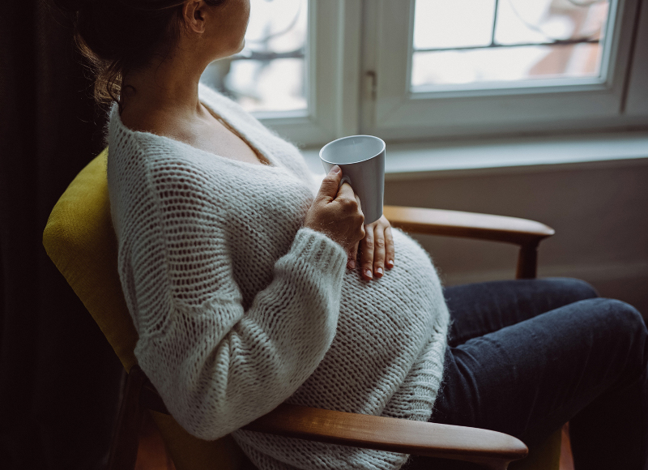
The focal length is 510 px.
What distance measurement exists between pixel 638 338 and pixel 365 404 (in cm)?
54

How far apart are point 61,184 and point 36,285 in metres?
0.23

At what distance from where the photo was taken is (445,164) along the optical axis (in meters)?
1.44

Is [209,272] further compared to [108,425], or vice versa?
[108,425]

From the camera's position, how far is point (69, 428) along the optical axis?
1.13m

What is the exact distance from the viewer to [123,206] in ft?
2.33

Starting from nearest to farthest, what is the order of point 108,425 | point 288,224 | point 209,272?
point 209,272 < point 288,224 < point 108,425

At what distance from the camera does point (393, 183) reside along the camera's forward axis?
1.45 meters

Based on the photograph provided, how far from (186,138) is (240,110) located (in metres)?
0.32

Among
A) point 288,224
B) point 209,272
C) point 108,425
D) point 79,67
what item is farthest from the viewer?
point 108,425

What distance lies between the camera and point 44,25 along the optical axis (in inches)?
35.8

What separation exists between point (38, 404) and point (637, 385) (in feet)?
3.97

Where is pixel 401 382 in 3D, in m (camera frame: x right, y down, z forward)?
(0.13, 0.24, 0.84)

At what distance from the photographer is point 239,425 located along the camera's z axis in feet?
2.31

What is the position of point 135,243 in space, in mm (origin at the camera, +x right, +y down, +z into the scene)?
(-257, 12, 688)

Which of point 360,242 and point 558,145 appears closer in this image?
point 360,242

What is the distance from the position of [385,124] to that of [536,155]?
18.0 inches

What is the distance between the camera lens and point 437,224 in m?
1.13

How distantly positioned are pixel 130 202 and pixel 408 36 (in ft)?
3.36

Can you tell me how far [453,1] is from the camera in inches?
56.5

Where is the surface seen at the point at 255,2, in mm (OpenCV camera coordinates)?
(-190, -646, 1401)

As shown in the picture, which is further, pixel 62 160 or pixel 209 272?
pixel 62 160

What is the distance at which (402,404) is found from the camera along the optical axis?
2.73 ft
